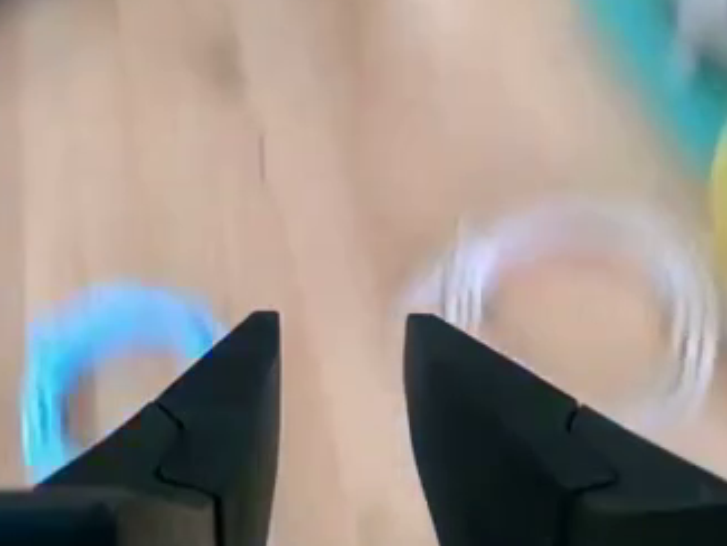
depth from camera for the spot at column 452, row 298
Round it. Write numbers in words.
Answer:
Forty-two centimetres
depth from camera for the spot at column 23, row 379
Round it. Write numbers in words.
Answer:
Forty-six centimetres
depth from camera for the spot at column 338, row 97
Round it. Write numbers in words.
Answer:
Fifty centimetres
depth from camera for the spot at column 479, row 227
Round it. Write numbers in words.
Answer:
Forty-four centimetres
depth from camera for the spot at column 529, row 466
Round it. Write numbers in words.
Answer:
Seven centimetres
